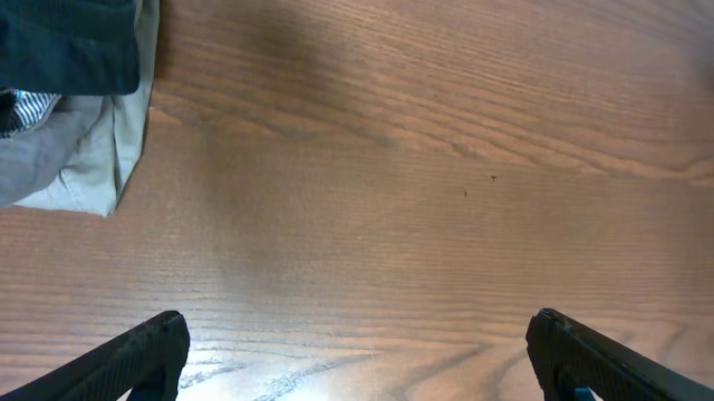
left-right and up-down from the tool axis to the dark cloth at x=68, y=40	left: 150 millimetres, up: 65 millimetres
remaining stroke from the jaw tips to the dark cloth at x=68, y=40	132 millimetres
forward reach from the gripper tips to the white cloth at x=85, y=189	140 millimetres
fingertip-to-white cloth at x=85, y=189 lateral offset	left: 176 millimetres
